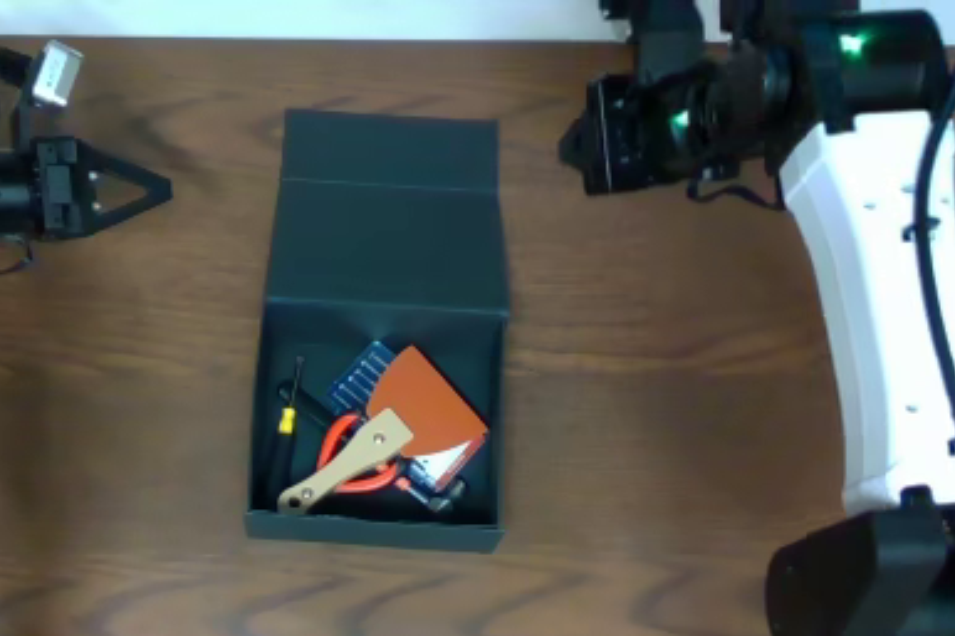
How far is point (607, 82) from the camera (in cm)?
66.4
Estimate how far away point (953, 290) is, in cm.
48.9
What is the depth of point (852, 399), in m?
0.513
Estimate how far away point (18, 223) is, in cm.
79.0
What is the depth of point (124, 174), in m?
0.818
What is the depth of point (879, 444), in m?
0.485
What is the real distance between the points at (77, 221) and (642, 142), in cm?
38.5
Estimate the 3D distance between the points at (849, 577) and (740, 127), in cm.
23.4
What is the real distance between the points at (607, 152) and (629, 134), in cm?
2.0
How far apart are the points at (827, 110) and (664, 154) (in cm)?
16.1
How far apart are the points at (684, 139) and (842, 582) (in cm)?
28.3
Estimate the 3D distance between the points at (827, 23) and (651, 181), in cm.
16.8
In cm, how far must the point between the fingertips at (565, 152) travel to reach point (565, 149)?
0.8
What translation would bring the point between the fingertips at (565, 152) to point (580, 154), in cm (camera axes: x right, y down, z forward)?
0.7, 0.6, -1.5
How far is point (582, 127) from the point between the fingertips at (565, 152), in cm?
3.5
